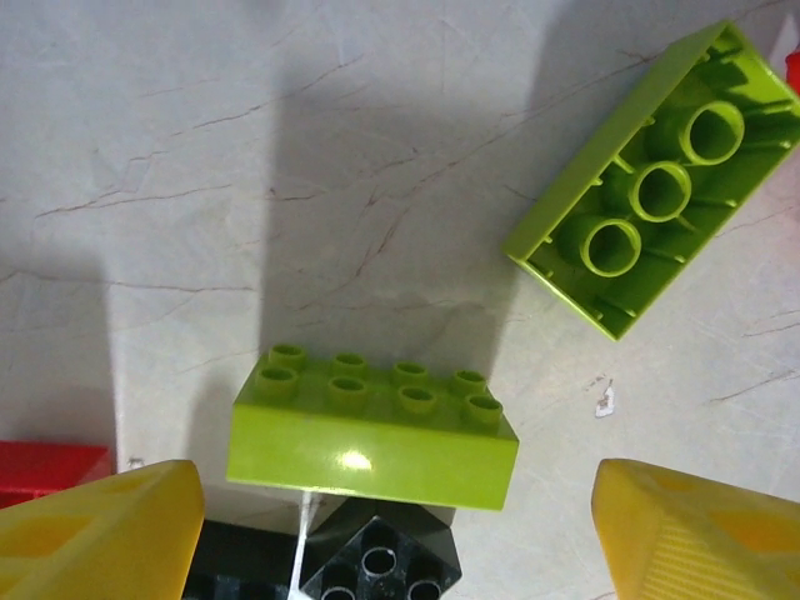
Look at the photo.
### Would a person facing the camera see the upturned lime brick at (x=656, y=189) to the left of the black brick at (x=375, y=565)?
yes

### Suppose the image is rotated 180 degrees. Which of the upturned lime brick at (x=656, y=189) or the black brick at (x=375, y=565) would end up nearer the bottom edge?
the upturned lime brick

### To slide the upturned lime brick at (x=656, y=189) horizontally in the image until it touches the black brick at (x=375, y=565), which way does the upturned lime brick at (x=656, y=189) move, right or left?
left

